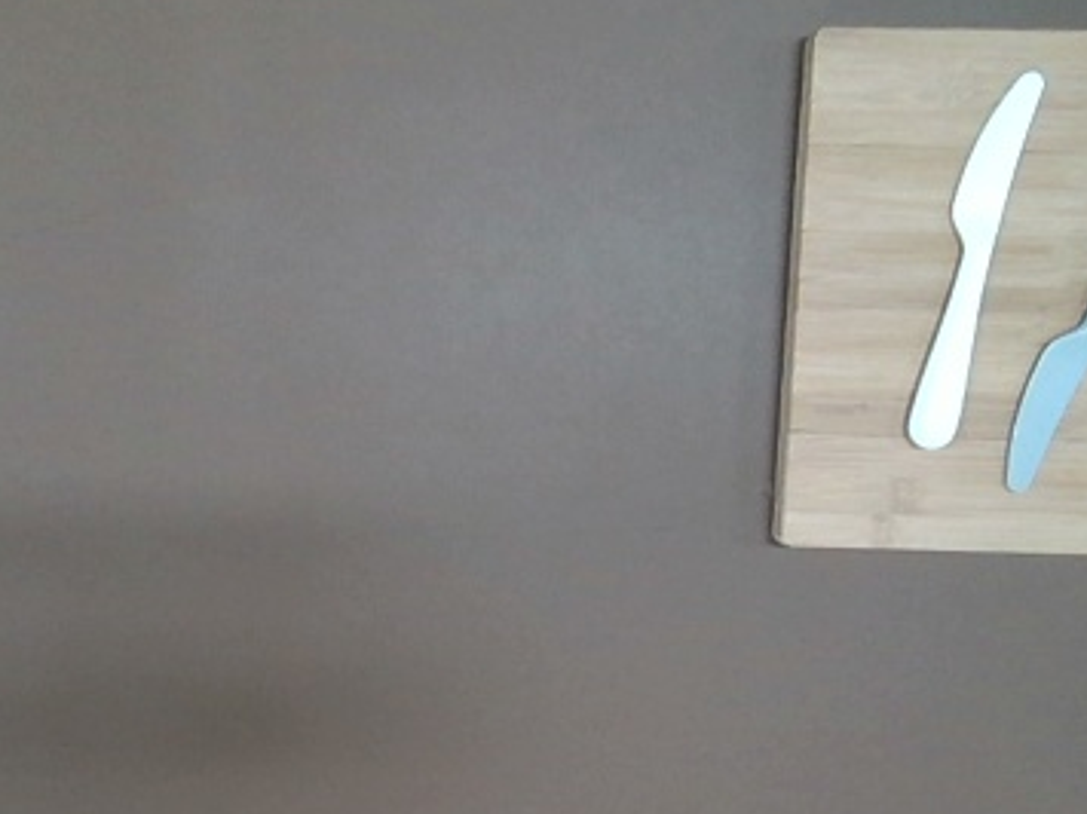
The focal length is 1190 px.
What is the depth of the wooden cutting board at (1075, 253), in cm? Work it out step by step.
Real size ≈ 23.8 cm
Edges: (1071, 552), (1078, 35)
Size in pixels = √((1078 - 1071)² + (552 - 35)²) = 517 px
Distance = focal length × real size / size in pixels = 1190 × 23.8 / 517 = 54.8 cm
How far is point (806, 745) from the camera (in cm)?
59.7
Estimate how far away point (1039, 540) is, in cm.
56.6
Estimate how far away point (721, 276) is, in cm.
56.5
